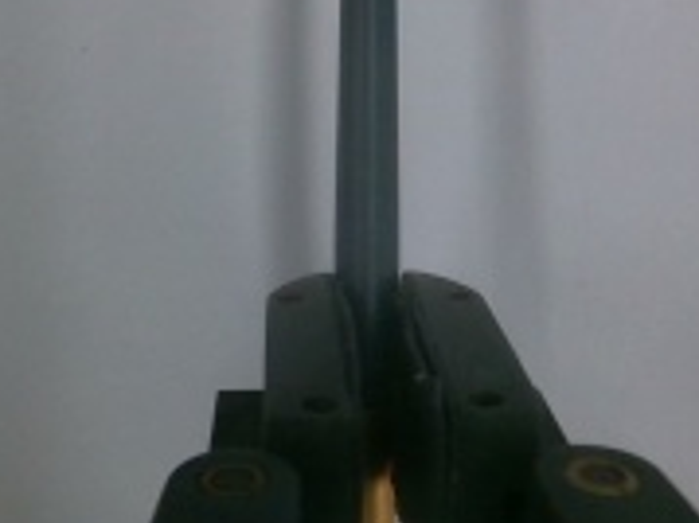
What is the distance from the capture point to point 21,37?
15.0cm

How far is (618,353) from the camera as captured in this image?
0.15 m

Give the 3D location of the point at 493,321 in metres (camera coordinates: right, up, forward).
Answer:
(0.015, -0.006, 0.090)

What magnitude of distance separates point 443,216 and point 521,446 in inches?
3.20

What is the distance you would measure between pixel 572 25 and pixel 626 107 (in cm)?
1.8

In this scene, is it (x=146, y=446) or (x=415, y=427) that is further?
(x=146, y=446)

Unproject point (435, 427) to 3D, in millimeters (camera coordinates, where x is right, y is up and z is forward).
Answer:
(8, -15, 76)

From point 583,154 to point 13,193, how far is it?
0.10 metres

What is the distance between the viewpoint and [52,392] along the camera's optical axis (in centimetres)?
14.5

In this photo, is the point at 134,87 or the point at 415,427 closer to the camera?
the point at 415,427

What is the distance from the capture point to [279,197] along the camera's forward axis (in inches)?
5.92

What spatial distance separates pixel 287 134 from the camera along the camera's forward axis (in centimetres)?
15.1

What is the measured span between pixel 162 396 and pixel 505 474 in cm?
8.6

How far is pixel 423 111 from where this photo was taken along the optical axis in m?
0.15

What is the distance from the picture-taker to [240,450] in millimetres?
72

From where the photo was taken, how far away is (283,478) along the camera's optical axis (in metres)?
0.07

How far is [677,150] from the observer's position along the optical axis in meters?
0.15

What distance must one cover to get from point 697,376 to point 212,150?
0.307 ft

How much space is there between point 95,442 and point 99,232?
37 mm

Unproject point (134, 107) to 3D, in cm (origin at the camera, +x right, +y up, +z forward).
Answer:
(-3.9, 2.7, 15.0)

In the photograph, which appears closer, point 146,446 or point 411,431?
point 411,431
